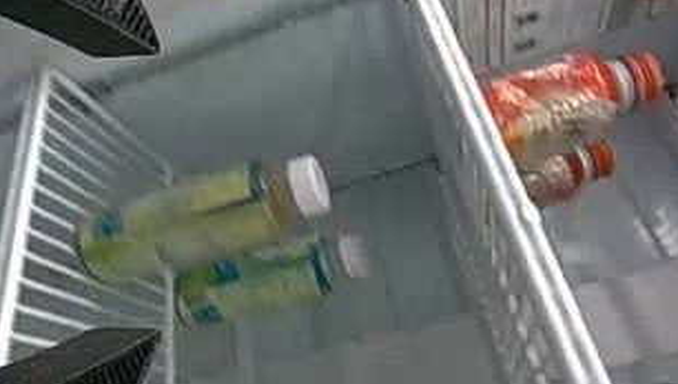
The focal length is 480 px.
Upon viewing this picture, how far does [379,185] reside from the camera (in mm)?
626

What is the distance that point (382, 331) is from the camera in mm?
565

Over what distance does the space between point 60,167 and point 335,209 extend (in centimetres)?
34.4

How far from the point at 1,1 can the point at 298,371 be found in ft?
1.658

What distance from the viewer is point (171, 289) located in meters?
0.438

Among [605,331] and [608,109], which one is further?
[605,331]

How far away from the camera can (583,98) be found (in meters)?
0.304

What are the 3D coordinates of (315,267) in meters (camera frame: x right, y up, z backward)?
(-0.021, -0.066, -0.421)

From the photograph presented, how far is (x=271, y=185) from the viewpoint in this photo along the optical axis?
31.9 cm

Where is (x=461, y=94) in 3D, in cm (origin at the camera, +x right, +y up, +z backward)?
(6.2, 5.0, -24.5)

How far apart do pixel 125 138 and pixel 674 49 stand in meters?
0.566

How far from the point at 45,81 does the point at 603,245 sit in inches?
22.50

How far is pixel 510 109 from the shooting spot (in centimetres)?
31.1

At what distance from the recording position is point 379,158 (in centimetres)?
58.5

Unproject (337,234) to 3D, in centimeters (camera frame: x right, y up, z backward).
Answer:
(-0.2, -5.4, -61.9)

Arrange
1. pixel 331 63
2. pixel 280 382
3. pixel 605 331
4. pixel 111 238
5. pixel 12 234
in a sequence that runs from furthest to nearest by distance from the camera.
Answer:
1. pixel 280 382
2. pixel 605 331
3. pixel 331 63
4. pixel 111 238
5. pixel 12 234

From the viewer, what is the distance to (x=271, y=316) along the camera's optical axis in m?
0.604

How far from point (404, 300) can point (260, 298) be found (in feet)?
0.691

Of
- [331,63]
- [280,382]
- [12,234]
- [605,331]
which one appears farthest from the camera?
[280,382]

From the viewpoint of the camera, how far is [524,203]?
213mm

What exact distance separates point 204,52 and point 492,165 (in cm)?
26.6

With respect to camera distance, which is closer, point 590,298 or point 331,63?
point 331,63

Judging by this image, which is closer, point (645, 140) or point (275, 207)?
point (275, 207)
